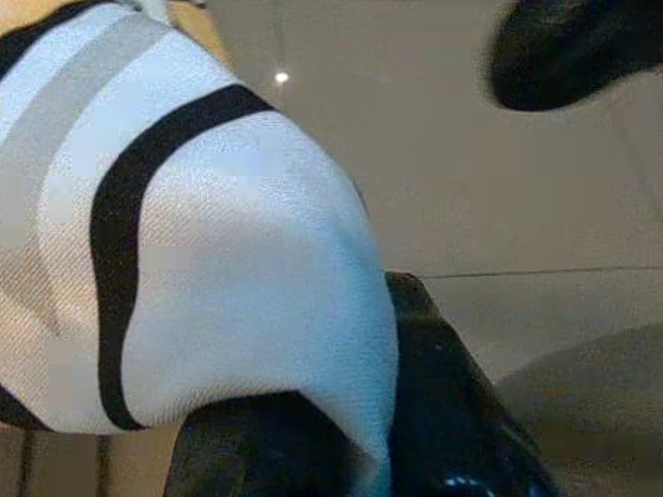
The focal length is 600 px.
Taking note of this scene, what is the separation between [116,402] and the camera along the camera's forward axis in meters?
0.073

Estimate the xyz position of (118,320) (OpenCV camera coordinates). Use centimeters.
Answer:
(-2.5, 0.9, 6.9)

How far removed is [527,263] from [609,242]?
0.432ft

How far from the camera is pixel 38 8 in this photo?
0.092 metres

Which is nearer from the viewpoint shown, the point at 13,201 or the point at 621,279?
the point at 13,201

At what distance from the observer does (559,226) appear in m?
0.870

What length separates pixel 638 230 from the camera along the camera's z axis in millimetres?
894

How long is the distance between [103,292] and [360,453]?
0.035 meters

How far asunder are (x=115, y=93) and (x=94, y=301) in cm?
2.7

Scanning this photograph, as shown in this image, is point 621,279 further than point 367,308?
Yes

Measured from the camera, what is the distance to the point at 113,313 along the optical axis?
6.9cm

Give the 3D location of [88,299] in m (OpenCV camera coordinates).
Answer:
(-0.029, 0.006, 0.071)

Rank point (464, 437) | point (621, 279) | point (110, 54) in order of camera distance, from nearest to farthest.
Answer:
point (464, 437)
point (110, 54)
point (621, 279)

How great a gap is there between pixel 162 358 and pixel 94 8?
59 millimetres

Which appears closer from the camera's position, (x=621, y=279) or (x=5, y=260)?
(x=5, y=260)

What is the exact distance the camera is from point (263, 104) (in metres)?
0.076

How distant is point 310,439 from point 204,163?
1.25 inches

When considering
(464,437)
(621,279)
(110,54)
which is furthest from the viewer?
(621,279)

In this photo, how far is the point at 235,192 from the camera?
0.064m

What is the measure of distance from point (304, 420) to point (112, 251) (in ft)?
0.097

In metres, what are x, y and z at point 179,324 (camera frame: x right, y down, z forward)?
(-0.017, 0.009, 0.066)

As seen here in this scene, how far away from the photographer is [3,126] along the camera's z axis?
0.078m

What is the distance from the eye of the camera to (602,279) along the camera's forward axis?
0.861 m
